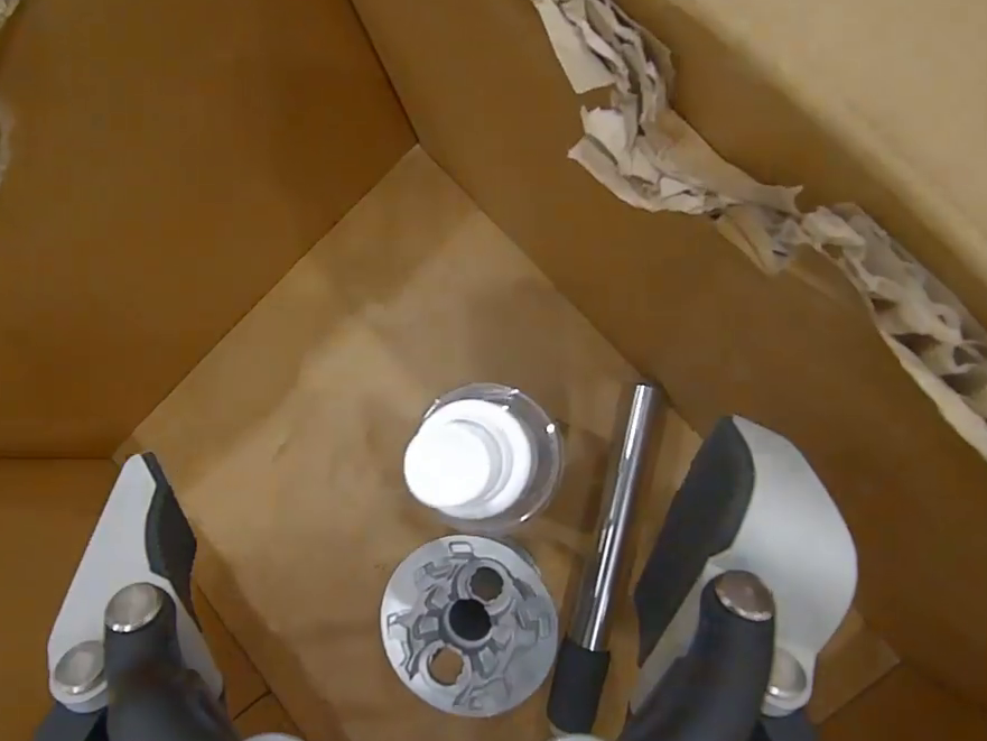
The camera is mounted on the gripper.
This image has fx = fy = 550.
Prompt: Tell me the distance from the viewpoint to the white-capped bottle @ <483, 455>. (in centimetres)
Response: The camera is 11.3 cm from the white-capped bottle @ <483, 455>.

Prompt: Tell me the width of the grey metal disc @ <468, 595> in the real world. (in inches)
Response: About 2.2 in across.

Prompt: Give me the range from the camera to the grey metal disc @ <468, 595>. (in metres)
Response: The camera is 0.174 m from the grey metal disc @ <468, 595>.

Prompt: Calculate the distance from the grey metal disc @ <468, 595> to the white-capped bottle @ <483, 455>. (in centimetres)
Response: Roughly 8.0 cm in a straight line.

